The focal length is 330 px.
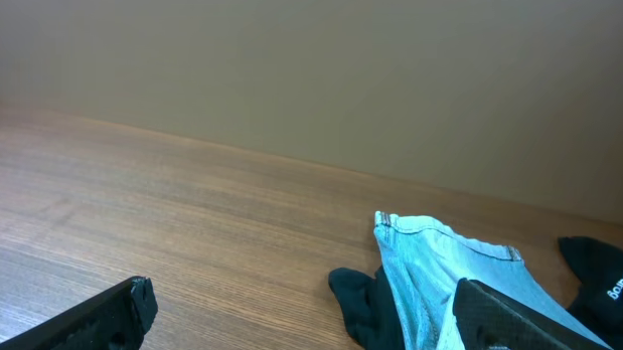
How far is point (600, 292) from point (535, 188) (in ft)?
0.848

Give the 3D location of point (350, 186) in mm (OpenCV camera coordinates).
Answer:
(69, 20, 580)

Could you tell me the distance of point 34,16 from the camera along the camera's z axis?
636 millimetres

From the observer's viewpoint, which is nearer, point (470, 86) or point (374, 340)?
point (374, 340)

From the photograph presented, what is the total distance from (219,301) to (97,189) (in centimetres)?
28.5

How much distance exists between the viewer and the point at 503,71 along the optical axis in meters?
0.508

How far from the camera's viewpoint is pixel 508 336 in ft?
0.241

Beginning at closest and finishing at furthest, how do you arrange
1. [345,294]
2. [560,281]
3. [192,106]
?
[345,294] < [560,281] < [192,106]

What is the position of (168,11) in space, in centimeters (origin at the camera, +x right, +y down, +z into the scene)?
(-25.5, -29.2, 57.3)

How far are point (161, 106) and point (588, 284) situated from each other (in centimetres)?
75.1

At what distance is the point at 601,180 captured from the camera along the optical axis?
1.817 feet

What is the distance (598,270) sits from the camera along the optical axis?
0.415 m

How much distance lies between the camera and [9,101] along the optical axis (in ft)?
2.441

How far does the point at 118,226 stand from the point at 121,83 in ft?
1.302

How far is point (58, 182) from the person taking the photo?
0.469 m

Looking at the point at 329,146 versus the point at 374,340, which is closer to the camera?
the point at 374,340

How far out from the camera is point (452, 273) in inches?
14.38

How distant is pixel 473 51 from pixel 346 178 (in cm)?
28.7

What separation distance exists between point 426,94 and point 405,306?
0.370 m

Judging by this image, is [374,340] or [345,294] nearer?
[374,340]

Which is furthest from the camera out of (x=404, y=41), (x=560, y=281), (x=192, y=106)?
(x=192, y=106)

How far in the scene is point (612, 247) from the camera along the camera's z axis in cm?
45.4

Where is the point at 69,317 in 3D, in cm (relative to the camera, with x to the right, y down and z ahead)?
(-4.9, 2.9, 6.5)
